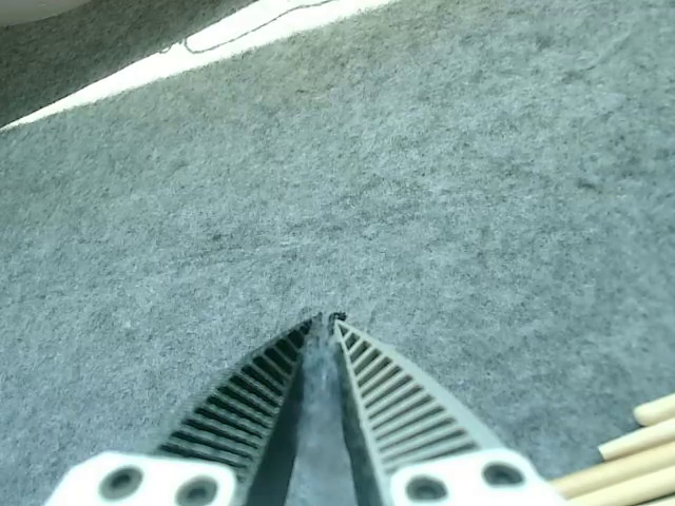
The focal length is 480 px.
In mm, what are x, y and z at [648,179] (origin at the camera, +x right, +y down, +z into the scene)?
(110, -26, 169)

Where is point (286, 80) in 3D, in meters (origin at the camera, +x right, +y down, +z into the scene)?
(-0.029, -0.098, 0.273)

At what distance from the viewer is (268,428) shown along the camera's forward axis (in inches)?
3.55

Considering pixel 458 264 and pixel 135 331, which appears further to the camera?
pixel 135 331

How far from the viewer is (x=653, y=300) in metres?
0.152

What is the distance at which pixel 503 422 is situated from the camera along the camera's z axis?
6.09 inches

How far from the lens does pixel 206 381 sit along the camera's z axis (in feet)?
0.679

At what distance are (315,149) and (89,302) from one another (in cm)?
14.8

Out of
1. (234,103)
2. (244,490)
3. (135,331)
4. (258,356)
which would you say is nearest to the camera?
(244,490)

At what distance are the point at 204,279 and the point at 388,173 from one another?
0.103 meters

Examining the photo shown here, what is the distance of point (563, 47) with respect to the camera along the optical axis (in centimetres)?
20.7

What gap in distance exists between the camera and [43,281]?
282 mm

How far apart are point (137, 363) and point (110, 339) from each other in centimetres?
2.5

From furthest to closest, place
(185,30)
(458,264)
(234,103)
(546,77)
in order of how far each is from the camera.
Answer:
(185,30) > (234,103) > (546,77) > (458,264)

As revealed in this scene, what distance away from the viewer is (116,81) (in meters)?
0.353

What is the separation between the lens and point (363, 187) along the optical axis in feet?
0.714

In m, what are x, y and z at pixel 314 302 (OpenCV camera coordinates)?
(-0.009, 0.021, 0.201)

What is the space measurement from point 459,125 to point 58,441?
23.6 centimetres

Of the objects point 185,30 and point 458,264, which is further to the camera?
point 185,30

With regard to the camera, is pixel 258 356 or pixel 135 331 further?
pixel 135 331

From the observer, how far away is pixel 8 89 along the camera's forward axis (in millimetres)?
421

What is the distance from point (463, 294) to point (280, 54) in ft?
0.631
